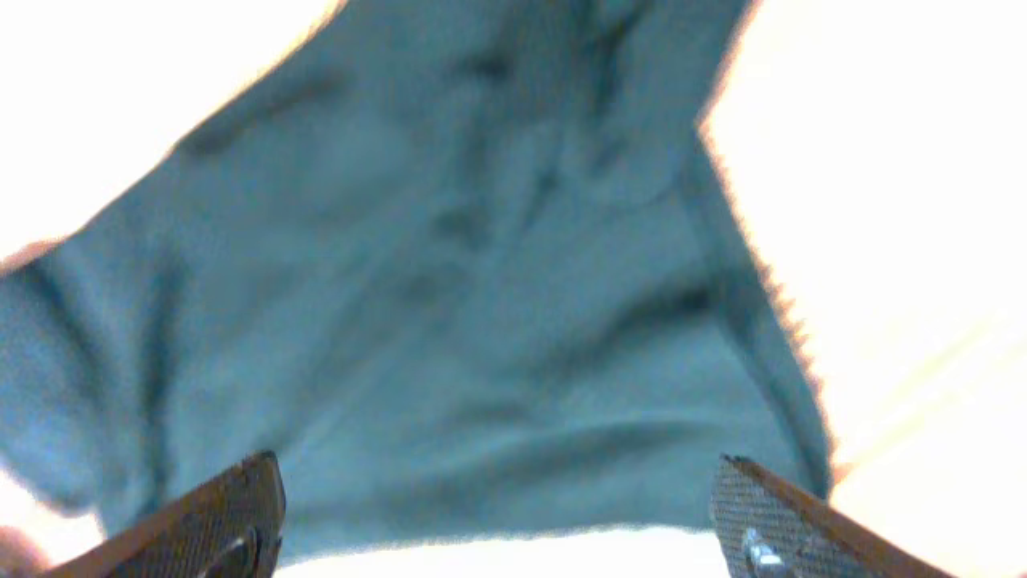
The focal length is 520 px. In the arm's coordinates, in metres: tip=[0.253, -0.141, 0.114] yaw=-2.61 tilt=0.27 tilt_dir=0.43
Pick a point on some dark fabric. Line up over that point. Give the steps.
Dark fabric: pixel (414, 289)
Where the gripper would land: (595, 258)
Error right in the picture ≈ -0.079 m
Error up in the picture ≈ -0.024 m
Picture right, in the arm's axes = (cos(yaw), sin(yaw)) = (cos(-2.61), sin(-2.61)) = (-0.862, -0.507)
Picture up, in the arm's axes = (-sin(yaw), cos(yaw)) = (0.507, -0.862)
Move = error right × picture right + error up × picture up = -0.079 × (-0.862, -0.507) + (-0.024) × (0.507, -0.862) = (0.056, 0.061) m
New position = tip + move = (0.253, -0.141) + (0.056, 0.061) = (0.309, -0.080) m
Length of the move = √(0.056² + 0.061²) = 0.083 m
Already lined up (within 0.02 m)? 0.083 ≥ 0.02, so no
